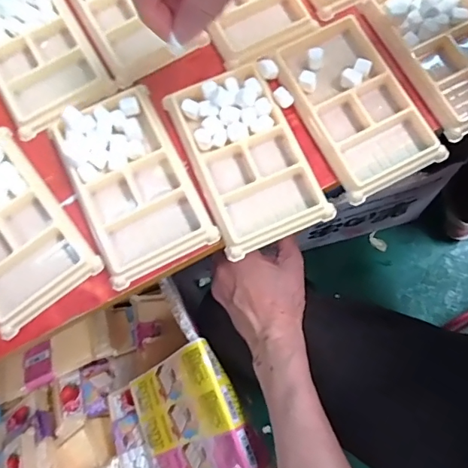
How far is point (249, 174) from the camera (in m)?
0.333
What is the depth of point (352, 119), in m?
0.342
